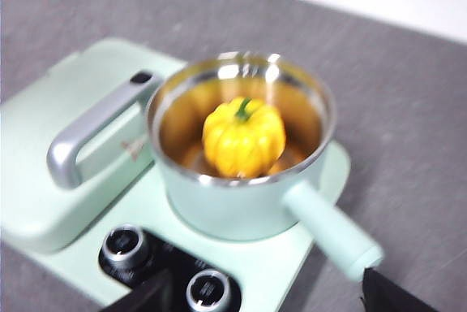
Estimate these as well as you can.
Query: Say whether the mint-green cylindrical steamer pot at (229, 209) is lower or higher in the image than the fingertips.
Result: Higher
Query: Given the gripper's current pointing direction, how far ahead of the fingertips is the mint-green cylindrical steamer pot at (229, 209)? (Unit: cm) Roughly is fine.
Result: About 16 cm
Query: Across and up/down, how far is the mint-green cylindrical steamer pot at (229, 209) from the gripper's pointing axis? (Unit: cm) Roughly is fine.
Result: 3 cm left; 4 cm down
